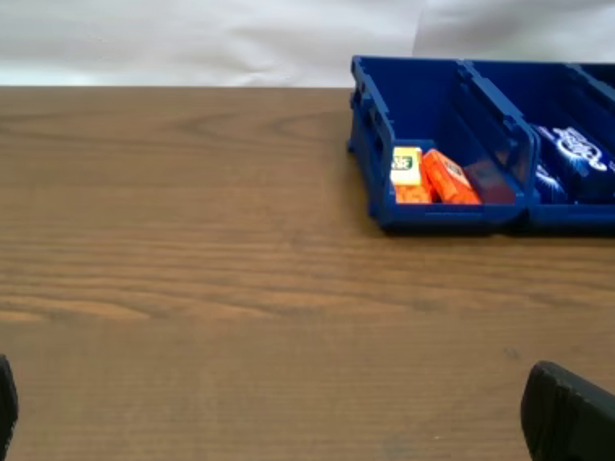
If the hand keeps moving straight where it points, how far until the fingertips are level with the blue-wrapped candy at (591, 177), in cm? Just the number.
29.0
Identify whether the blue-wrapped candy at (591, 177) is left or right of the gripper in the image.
right
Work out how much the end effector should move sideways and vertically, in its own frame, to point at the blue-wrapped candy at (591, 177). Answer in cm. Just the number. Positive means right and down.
[22.3, 8.2]
